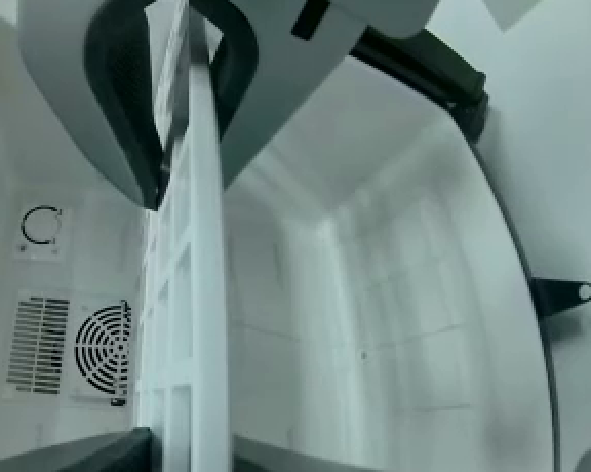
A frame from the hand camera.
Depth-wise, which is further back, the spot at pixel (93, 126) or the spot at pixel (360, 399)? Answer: the spot at pixel (360, 399)
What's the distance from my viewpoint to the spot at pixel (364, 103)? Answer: 0.290 m
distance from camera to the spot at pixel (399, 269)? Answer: 0.339 m
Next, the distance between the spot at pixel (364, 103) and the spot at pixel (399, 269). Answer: 0.163 m
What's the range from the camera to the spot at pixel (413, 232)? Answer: 0.333 m
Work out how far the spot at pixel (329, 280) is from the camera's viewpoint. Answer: 0.407 m
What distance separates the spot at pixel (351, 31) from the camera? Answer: 0.078 m
